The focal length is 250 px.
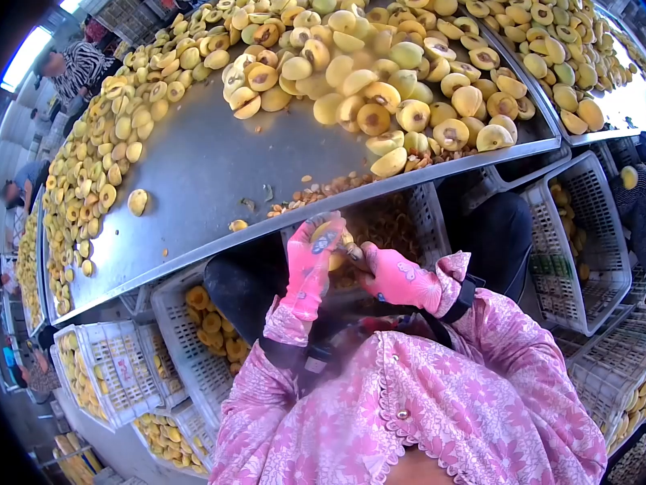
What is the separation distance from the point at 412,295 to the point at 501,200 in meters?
0.258

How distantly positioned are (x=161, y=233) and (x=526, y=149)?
0.815 meters

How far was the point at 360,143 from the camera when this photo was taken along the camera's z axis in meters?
0.431

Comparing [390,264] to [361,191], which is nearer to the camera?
[390,264]

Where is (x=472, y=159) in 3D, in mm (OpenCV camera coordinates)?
(242, -138, 339)

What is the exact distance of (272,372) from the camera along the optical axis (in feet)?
0.955

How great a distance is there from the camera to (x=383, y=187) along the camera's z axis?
0.368 metres

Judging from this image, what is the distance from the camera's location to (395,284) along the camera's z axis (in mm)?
303

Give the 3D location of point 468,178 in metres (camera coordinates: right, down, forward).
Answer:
(0.459, -0.208, 0.673)

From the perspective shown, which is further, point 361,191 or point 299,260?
point 361,191

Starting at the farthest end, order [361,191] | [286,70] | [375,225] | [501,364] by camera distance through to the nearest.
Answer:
1. [375,225]
2. [286,70]
3. [361,191]
4. [501,364]

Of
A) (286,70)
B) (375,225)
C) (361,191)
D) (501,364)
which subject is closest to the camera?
(501,364)

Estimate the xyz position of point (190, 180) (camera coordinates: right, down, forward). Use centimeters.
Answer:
(-32.2, -14.9, 52.7)

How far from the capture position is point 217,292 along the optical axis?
0.406 m

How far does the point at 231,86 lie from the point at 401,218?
23.73 inches

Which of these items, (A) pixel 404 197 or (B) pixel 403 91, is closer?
(B) pixel 403 91

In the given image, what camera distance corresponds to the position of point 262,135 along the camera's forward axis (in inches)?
19.18

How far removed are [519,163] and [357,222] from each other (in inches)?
26.29

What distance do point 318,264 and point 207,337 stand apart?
0.703 metres

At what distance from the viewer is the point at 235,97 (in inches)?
17.76

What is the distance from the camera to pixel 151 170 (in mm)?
584

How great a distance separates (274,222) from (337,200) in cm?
11.0

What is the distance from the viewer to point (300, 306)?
0.304 metres
